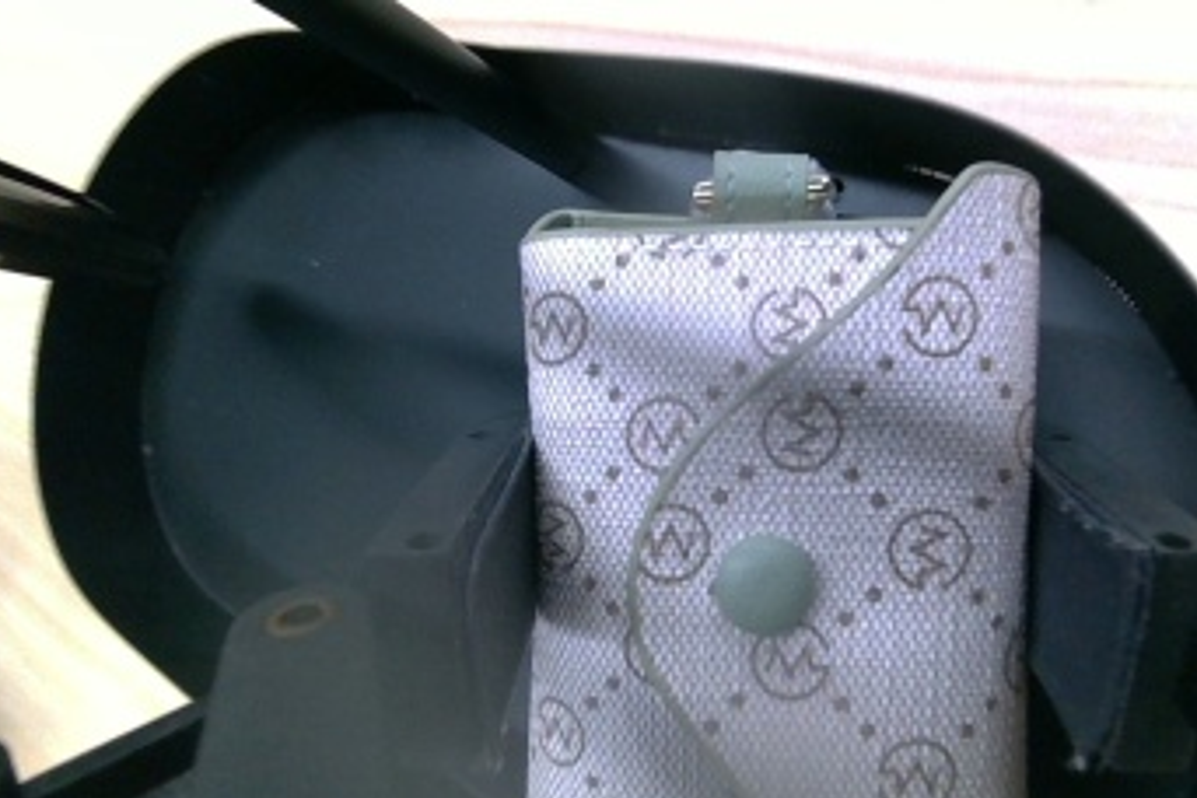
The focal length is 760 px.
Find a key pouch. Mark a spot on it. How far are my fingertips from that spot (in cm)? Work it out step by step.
Where the fingertips would meet: at (752, 463), depth ≈ 11.2 cm
Key pouch: at (782, 362), depth ≈ 7.9 cm
Ahead = object depth - fingertip depth = 7.9 - 11.2 = -3.3 cm
Right of the fingertips ≈ 0.0 cm
Down from the fingertips ≈ -1.2 cm
Distance = √(ahead² + right² + down²) = √((-3.3)² + 0.0² + (-1.2)²) = 3.5 cm
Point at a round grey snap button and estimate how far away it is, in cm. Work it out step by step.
Position in the image: (768, 568)
Opposite edges: (715, 586), (813, 586)
Apparent size = 813 - 715 = 98 px
Actual size ≈ 1.0 cm
Distance from the camera = focal length · actual size / apparent size = 760 · 1.0 / 98 = 7.8 cm
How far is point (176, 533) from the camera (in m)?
0.225
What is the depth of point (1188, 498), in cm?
11.2
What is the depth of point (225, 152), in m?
0.224
